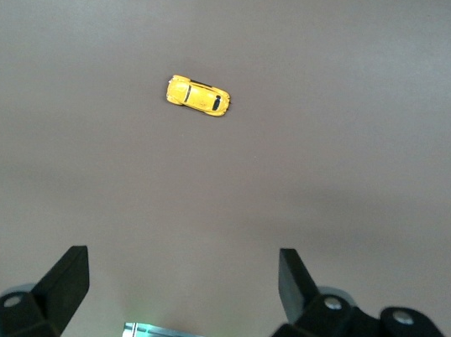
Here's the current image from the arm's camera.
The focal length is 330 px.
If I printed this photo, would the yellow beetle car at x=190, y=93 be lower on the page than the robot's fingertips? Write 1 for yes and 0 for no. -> 0
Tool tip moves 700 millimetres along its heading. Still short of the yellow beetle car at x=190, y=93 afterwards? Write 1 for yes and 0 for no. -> 0
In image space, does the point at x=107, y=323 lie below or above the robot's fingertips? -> below
